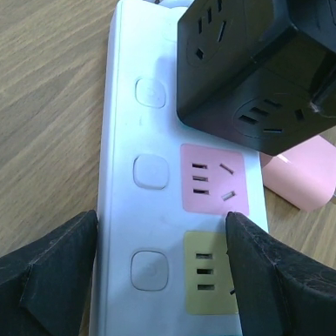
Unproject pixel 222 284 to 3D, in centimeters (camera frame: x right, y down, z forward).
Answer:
(2.3, 4.8, 13.9)

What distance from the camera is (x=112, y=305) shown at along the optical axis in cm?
12.2

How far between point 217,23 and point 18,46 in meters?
0.114

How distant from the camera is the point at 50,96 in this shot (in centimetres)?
17.9

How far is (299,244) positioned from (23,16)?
0.203 meters

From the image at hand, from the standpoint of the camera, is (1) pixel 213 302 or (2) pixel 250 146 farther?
(2) pixel 250 146

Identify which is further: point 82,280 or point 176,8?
point 176,8

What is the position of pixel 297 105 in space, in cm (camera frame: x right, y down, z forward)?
(4.7, -2.3, 12.3)

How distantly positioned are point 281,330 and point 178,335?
61mm

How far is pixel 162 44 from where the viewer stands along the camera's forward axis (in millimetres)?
179

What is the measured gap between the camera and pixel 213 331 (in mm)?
130

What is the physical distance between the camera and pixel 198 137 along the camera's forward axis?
163 mm

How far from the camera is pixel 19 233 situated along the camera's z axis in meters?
0.148

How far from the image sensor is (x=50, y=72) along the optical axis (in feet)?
0.606

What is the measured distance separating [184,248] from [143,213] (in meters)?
0.022

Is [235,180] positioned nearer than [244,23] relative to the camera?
No

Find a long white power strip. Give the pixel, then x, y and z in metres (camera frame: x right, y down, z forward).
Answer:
(147, 172), at (-0.009, 0.002, 0.148)

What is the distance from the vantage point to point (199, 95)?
13.0 centimetres
